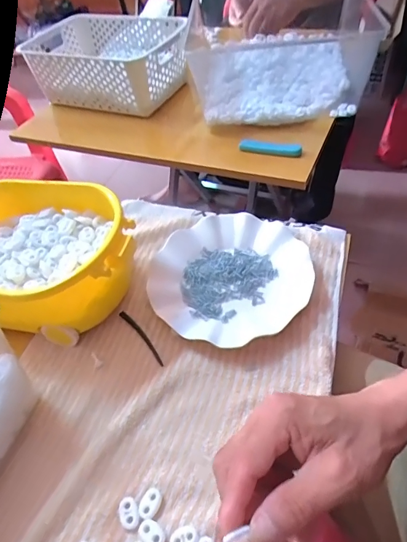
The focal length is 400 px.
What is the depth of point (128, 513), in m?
0.317
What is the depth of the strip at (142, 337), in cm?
43.1
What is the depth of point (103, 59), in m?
0.757
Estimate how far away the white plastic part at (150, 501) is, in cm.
32.1
